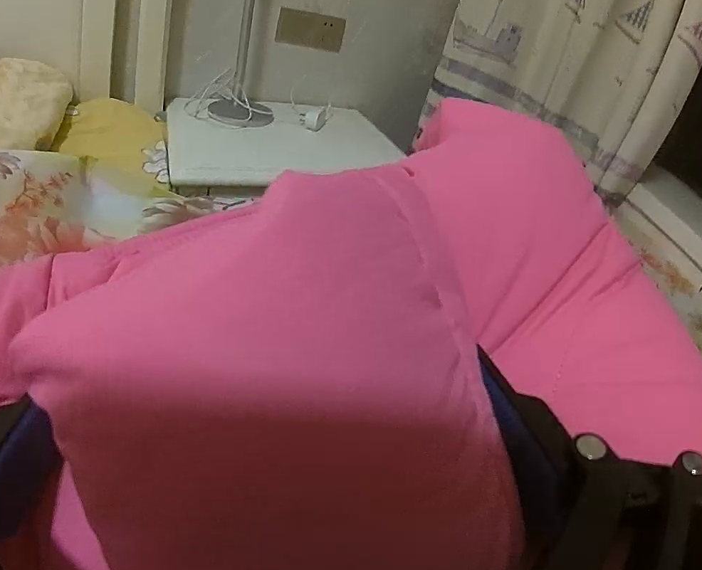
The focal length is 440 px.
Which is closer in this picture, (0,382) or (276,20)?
(0,382)

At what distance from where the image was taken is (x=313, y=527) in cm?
7.8

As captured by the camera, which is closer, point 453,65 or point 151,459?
point 151,459

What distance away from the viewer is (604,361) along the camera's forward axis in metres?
0.118

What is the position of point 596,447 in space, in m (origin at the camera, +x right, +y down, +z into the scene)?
(0.052, 0.034, 0.077)

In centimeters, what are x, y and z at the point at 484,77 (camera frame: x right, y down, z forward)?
(30.9, -43.5, 85.6)

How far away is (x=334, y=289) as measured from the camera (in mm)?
101

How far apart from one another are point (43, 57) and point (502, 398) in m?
1.058

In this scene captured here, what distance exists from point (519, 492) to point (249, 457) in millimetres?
58

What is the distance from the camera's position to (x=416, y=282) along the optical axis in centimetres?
11.2

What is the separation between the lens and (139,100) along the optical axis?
853 mm

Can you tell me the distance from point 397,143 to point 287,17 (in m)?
0.504

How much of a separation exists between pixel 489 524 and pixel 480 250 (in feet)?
0.258

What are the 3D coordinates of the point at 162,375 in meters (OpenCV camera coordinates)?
(-0.035, 0.018, 0.078)

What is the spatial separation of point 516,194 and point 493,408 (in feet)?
0.252

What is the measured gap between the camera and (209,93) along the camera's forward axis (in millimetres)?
943

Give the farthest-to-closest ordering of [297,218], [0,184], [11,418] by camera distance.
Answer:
[0,184] → [297,218] → [11,418]

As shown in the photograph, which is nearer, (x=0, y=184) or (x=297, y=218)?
(x=297, y=218)

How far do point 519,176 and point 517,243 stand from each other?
0.092 ft

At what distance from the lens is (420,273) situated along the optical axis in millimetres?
115

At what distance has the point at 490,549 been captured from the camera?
0.081 meters

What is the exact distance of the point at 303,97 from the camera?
1.066 metres

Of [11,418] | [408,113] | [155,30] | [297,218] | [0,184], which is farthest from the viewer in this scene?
[408,113]
